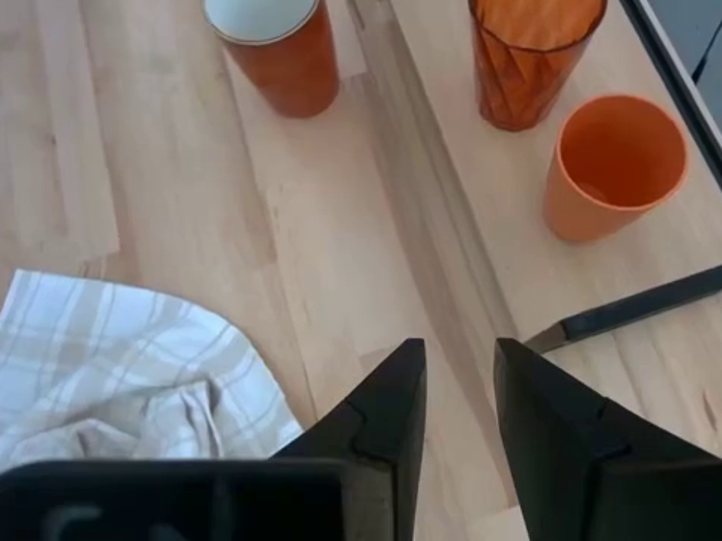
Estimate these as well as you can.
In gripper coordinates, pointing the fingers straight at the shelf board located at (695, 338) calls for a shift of 21.9 centimeters right and 13.8 centimeters down.
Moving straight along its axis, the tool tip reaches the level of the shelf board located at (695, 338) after 26.9 centimeters.
